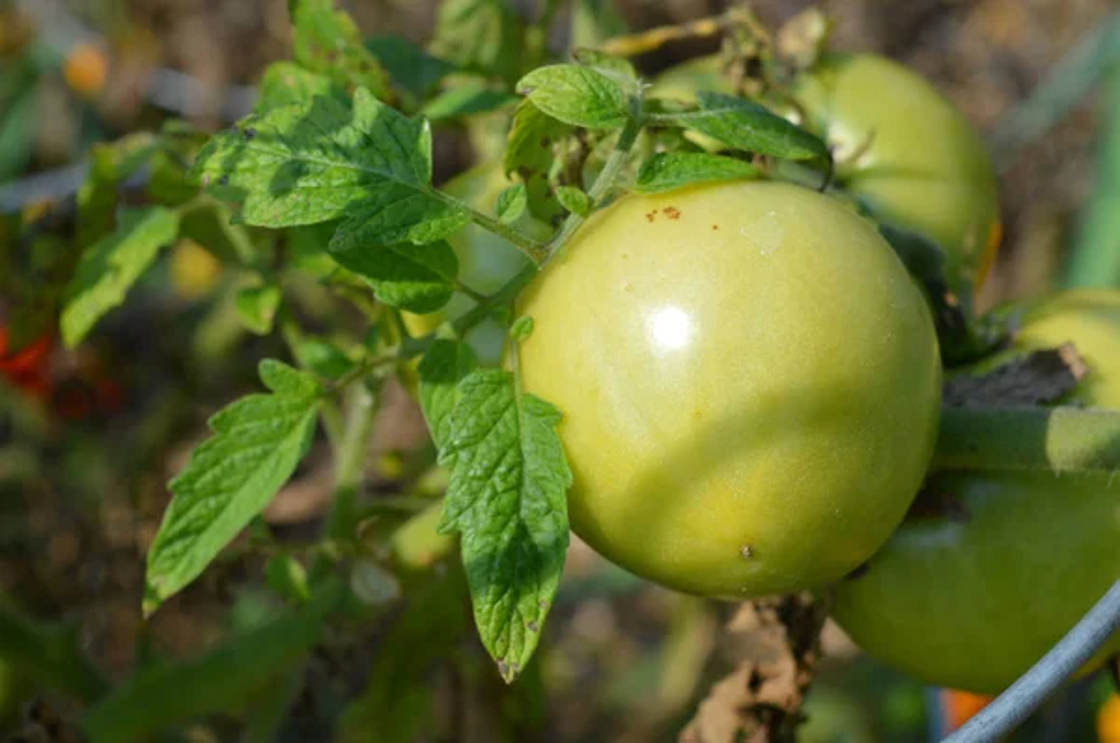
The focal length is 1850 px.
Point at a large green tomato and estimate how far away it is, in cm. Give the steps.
Position in the image: (736, 387)
Edges: (624, 200), (848, 570)
Size in the image = sqrt((848 - 624)^2 + (570 - 200)^2) = 433 px
Physical size: about 7.2 cm
Distance from the camera = focal length * physical size / size in the image = 1850 * 7.2 / 433 = 30.8 cm
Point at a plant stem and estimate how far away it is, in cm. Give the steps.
Position in the image: (351, 462)
Edges: (336, 538), (364, 385)
Size in the image = sqrt((364 - 336)^2 + (538 - 385)^2) = 156 px
Physical size: about 3.4 cm
Distance from the camera = focal length * physical size / size in the image = 1850 * 3.4 / 156 = 40.3 cm
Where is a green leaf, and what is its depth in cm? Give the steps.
Position in the image: (508, 508)
Edges: (497, 370), (516, 672)
Size in the image = sqrt((516 - 497)^2 + (672 - 370)^2) = 303 px
Physical size: about 5.0 cm
Distance from the camera = focal length * physical size / size in the image = 1850 * 5.0 / 303 = 30.5 cm
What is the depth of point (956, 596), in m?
0.345
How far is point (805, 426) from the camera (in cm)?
30.3
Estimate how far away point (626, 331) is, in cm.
30.3
